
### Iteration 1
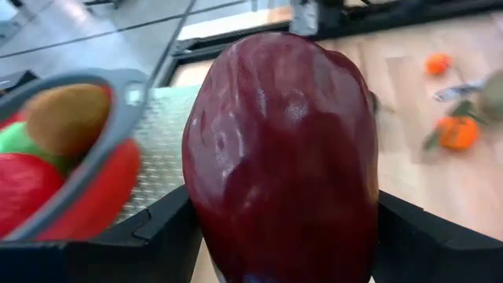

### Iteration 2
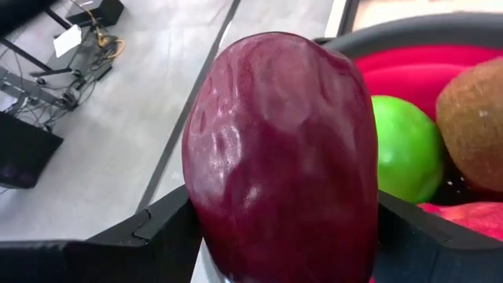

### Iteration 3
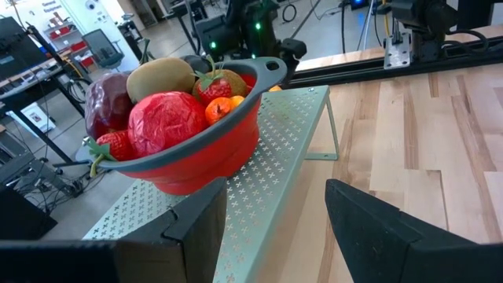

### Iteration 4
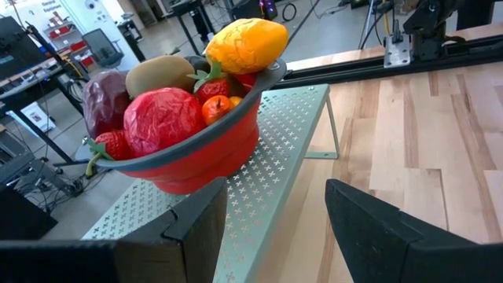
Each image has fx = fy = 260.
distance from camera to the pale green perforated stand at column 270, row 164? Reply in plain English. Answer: Its depth is about 26.6 cm.
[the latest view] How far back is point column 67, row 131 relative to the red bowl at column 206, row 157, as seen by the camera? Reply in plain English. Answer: Around 351.6 cm, I think.
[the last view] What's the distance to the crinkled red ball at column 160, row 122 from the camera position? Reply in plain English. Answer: Approximately 21.1 cm.
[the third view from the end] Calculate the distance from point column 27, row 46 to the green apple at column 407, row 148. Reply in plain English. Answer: ~421.3 cm
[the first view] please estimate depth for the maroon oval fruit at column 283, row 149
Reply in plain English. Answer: It's roughly 6.5 cm from the lens.
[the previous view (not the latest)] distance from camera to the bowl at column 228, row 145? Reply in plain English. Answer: Roughly 23.5 cm from the viewpoint.
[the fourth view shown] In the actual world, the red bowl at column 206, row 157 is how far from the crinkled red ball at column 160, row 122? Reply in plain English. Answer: I'd say 4.9 cm.
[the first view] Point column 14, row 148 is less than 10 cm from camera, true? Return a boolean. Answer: False
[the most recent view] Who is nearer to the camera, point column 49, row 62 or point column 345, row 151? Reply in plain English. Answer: Point column 345, row 151 is nearer the lens.
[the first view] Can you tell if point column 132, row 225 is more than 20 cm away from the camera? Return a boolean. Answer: False
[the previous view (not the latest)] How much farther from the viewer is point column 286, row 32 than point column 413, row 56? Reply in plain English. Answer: Point column 286, row 32 is 331.0 cm farther back.
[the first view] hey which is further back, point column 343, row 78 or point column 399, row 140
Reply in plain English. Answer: The more distant is point column 399, row 140.
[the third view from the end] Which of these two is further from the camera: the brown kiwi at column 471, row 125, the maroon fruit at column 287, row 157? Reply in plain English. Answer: The brown kiwi is further away.
